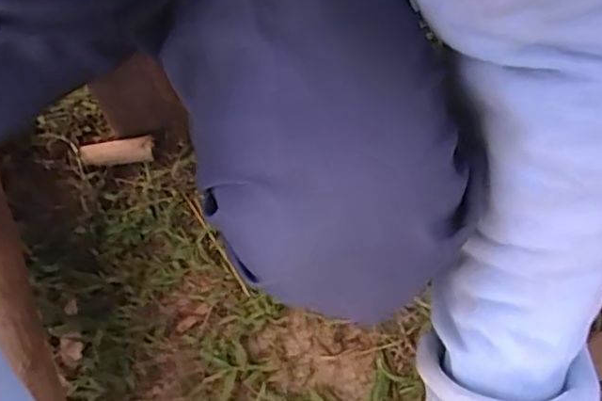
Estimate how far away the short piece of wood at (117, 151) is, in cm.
70.8
